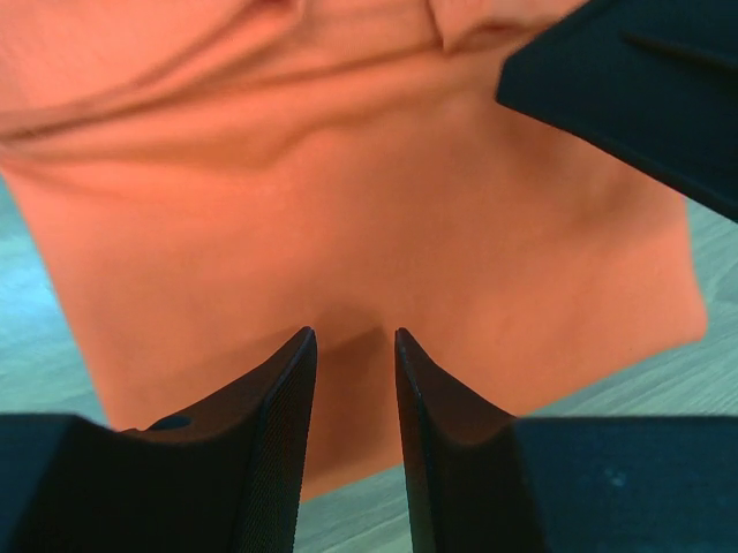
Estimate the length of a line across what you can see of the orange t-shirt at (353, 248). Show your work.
Physical size ≈ 24.2 cm
Endpoints: (39, 248), (688, 248)
Size in pixels = 688 − 39 = 649 px
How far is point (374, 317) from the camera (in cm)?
16.7
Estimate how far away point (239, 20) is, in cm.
13.6
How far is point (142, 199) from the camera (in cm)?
14.8
